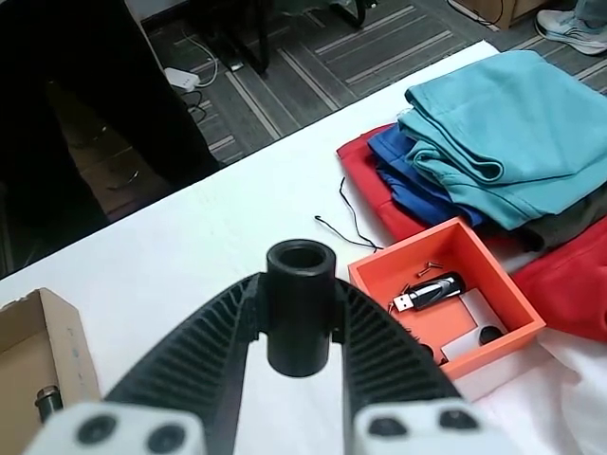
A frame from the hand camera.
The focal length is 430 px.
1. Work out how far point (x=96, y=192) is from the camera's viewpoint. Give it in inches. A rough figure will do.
50
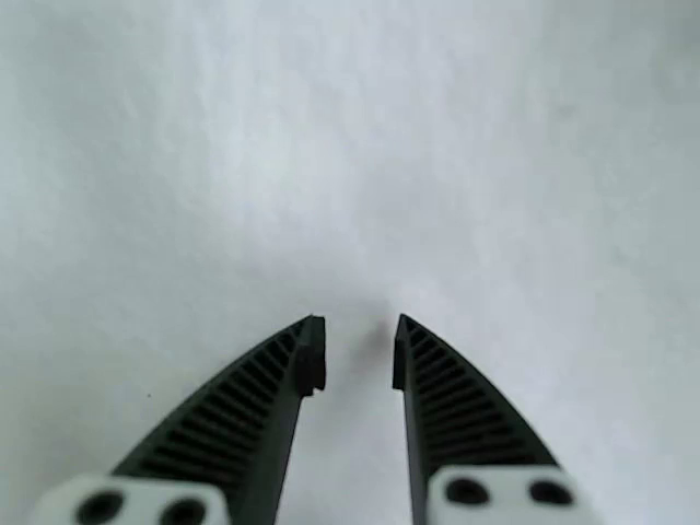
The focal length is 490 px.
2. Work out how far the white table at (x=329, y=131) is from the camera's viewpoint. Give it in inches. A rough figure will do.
6
